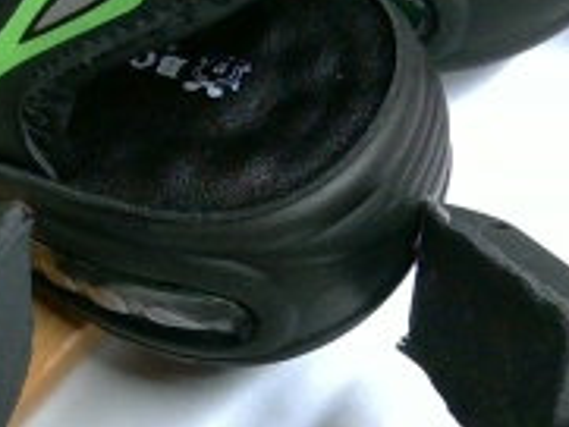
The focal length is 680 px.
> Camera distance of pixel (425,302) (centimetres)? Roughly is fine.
9 cm from the camera.
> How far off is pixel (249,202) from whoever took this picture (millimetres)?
Pixel (249,202) sits about 82 mm away.
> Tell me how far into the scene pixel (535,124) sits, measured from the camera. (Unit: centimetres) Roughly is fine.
That's 16 cm.
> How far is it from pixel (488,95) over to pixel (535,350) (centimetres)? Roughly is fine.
Estimated: 10 cm.
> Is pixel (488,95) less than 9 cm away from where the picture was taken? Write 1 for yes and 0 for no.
0
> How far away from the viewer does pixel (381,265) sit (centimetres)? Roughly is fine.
9 cm from the camera.
